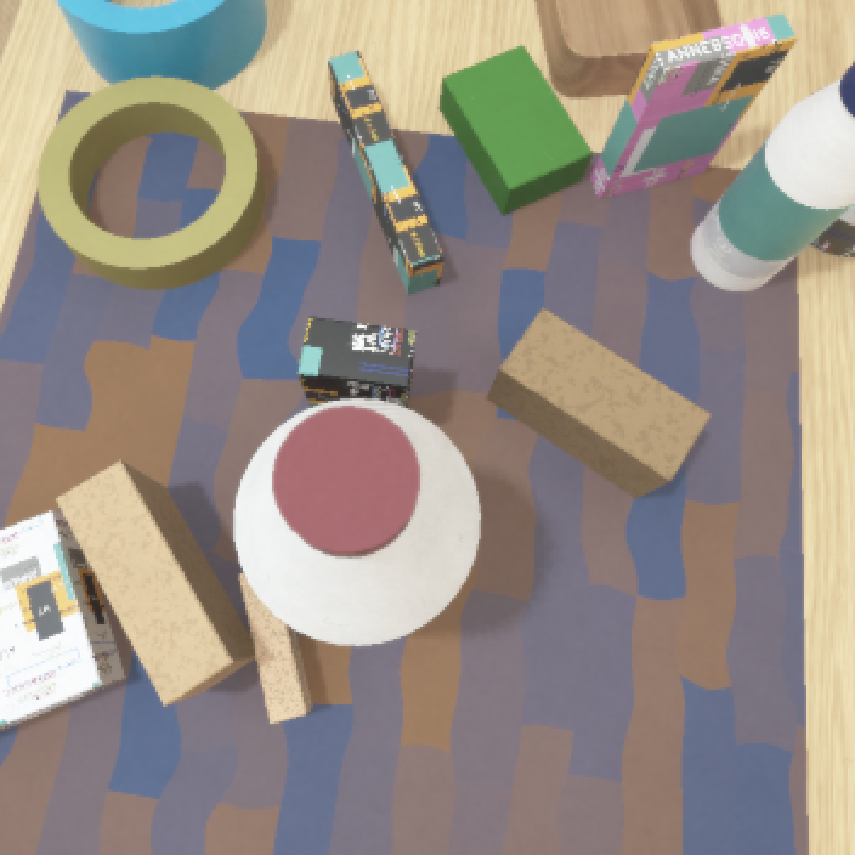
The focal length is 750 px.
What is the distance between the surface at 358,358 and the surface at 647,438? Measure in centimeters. approximately 12.3cm
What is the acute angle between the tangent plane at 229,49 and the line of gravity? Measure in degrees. approximately 0 deg
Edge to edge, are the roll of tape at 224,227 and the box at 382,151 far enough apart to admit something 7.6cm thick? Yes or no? no
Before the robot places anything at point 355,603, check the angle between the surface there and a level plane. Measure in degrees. approximately 61 deg
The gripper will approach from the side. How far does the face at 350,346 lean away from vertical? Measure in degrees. approximately 90 deg
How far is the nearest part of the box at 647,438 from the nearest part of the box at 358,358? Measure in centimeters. approximately 3.6cm
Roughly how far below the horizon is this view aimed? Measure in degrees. approximately 75 deg
